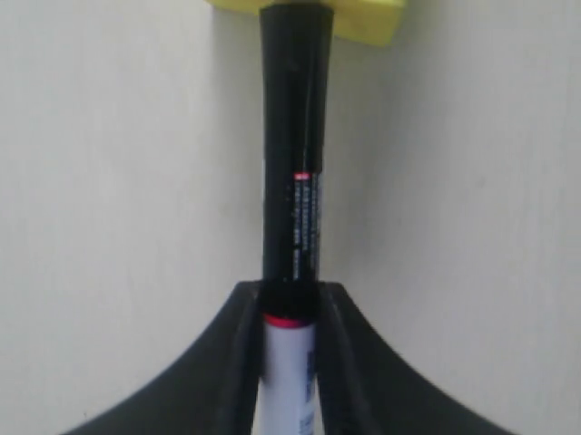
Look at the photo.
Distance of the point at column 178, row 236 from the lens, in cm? 16.7 centimeters
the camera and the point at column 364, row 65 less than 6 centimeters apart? nope
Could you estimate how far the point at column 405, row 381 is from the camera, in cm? 7.4 centimeters
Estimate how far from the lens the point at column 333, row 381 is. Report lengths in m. 0.087 meters
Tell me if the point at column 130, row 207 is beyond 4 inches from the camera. yep
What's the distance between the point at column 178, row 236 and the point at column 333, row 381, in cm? 9.7 centimeters
